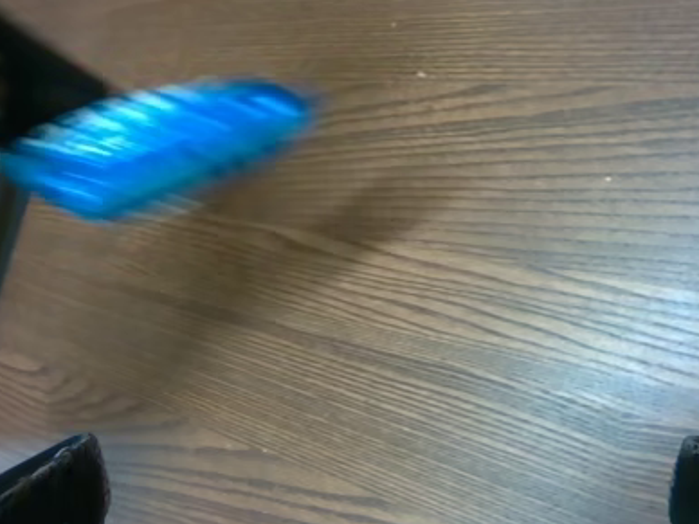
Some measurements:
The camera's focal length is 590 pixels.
(1) How far off is the surface at (544, 6) from the surface at (553, 316) (centimetres)? Reply in plain English.
Solution: About 21 cm.
(2) Range to the surface at (644, 101) (centimetres)? Reply in plain English.
Solution: 34 cm from the camera.
(3) Now find how far the surface at (660, 409) is from the surface at (644, 101). (in centimetres) Reply in plain English.
Solution: Roughly 18 cm.
(4) Give me the depth of the surface at (660, 409). (in centimetres) Reply in plain English.
Solution: The surface at (660, 409) sits about 30 cm away.
(5) need distance the surface at (285, 319) to the surface at (226, 380)
(in centimetres) Reply in plain English.
Solution: I'd say 7 cm.
(6) What's the z-distance of the surface at (226, 380) from the camera (centimetres)? Reply in plain English.
Solution: The camera is 45 cm from the surface at (226, 380).
(7) I'm checking: the surface at (285, 319) further than 30 cm from the camera?
Solution: yes
